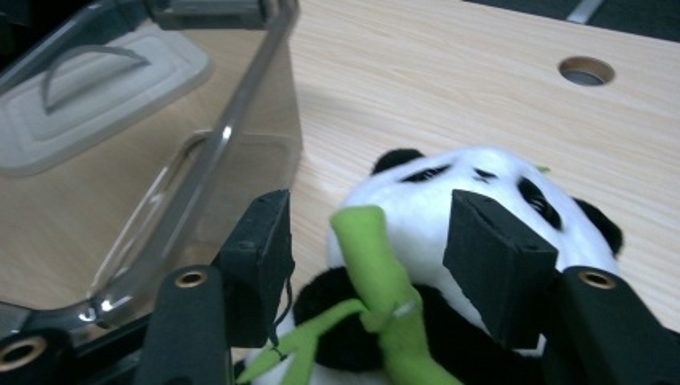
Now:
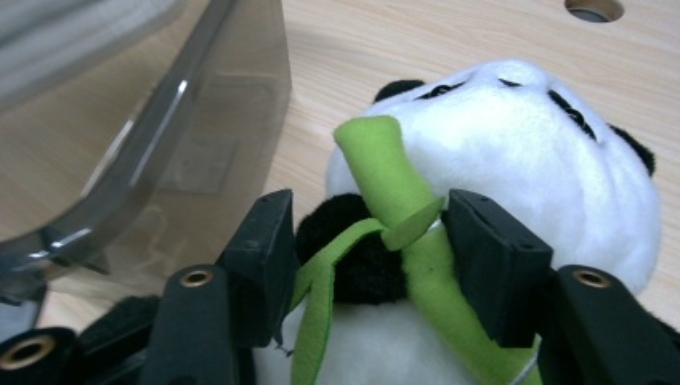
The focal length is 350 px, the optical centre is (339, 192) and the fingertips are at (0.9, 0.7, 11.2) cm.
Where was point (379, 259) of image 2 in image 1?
[358, 336]
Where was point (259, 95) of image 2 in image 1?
[274, 153]
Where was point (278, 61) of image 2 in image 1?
[291, 122]
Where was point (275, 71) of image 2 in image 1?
[288, 131]
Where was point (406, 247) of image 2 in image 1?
[381, 329]
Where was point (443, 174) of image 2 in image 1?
[422, 256]
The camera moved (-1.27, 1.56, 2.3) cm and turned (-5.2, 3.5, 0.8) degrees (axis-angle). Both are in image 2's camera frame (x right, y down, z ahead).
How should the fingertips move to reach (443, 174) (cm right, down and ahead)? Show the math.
Same point in image 1: (422, 256)
Lens distortion: small
Corrected for the turn = (422, 256) rotated by (5.2, -3.5, -0.8) degrees = (399, 222)
Parallax in y = 222 - 174 = 48 px
Pixels from centre = 222 - 192 = 30 px
Depth = (focal length * move down - pixels from centre * move ahead) / parallax = (350 * 1.56 - 30 * 2.3) / 48 = (546 - 69) / 48 = 477 / 48 = 9.9 cm
Right of the camera = (x - centre x) * depth / focal length = (443 - 339) * 9.9 / 350 = 2.9 cm
Down from the camera = (y - centre y) * depth / focal length = (174 - 192) * 9.9 / 350 = -0.5 cm
Offset = (right, down, depth) - fingertips = (2.9, -0.5, 9.9) - (0.9, 0.7, 11.2) = (2.0, -1.2, -1.3) cm
Between the fingers? maybe
